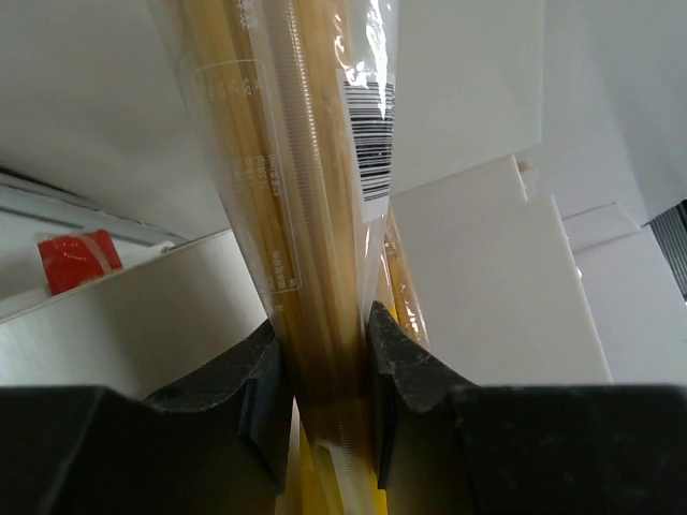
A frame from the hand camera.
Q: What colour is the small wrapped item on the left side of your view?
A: It is mostly red.
Q: What's the depth of the pack located at (311, 215) in this frame? (Unit: metres) Round it. Number only.
A: 0.11
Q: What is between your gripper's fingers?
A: Wooden sticks in clear plastic packaging
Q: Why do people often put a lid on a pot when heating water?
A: A lid keeps heat in, so the water boils faster.
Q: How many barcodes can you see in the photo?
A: There is one barcode visible.
